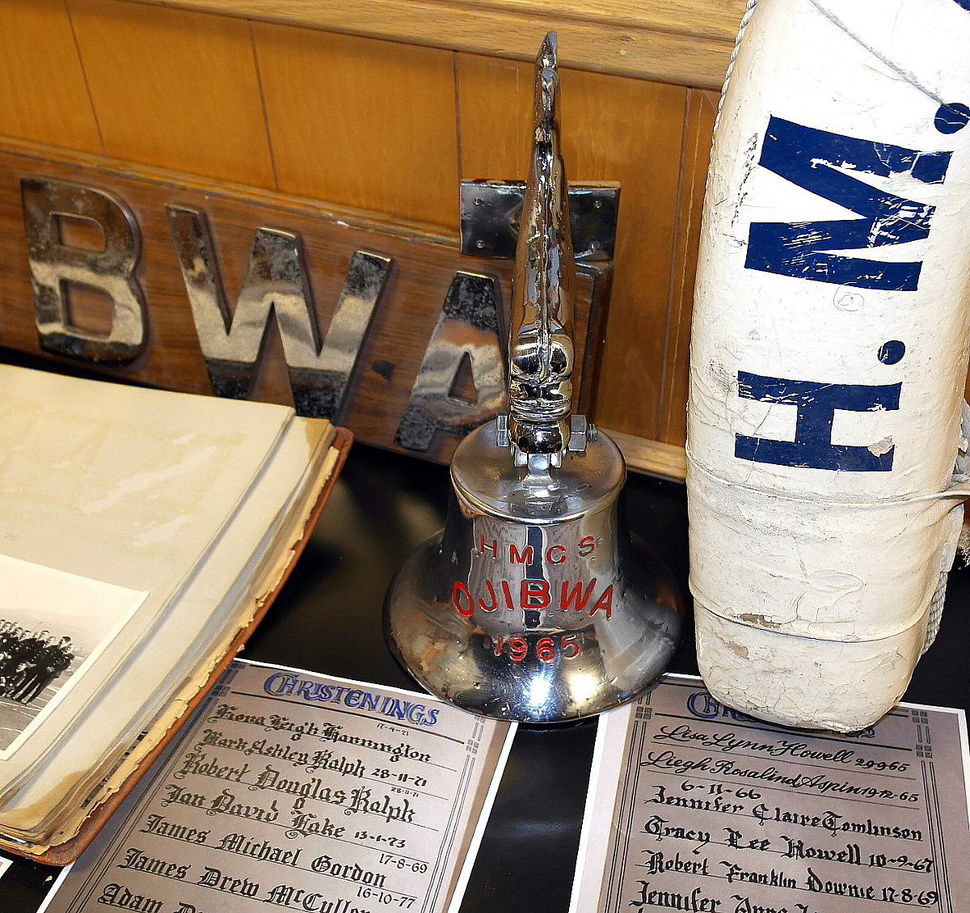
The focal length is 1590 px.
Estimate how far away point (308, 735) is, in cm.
95.3
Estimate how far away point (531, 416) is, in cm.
89.8
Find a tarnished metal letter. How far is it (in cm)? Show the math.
Position in the image: (287, 309)
Endpoints: (169, 223), (355, 363)
Span in pixels = √((355 − 169)² + (363 − 223)²) = 233 px
Physical span ≈ 16.9 cm
Depth = focal length × physical span ÷ span in pixels = 1590 × 16.9 ÷ 233 = 115.3 cm
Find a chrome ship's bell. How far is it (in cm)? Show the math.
Position in the image: (534, 518)
Endpoints: (529, 722), (554, 33)
Span in pixels = √((554 − 529)² + (722 − 33)²) = 689 px
Physical span ≈ 40.8 cm
Depth = focal length × physical span ÷ span in pixels = 1590 × 40.8 ÷ 689 = 94.2 cm
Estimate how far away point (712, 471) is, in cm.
86.7
